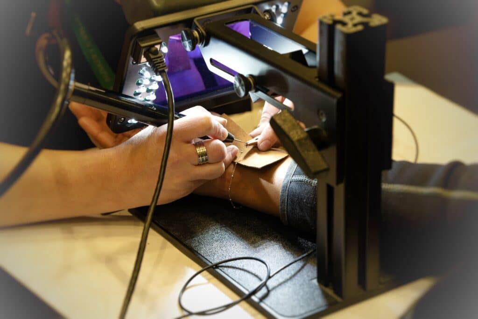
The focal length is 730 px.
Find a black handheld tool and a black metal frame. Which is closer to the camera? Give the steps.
Black handheld tool: at (127, 106), depth ≈ 68.7 cm
Black metal frame: at (339, 116), depth ≈ 55.7 cm
Compare the depths: 55.7 < 68.7
Closer: black metal frame
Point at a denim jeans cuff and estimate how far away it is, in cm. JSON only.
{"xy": [286, 192], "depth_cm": 70.1}
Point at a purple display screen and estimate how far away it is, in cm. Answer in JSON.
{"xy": [192, 70], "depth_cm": 77.6}
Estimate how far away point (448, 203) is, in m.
0.609
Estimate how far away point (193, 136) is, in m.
0.712
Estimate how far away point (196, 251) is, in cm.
67.7
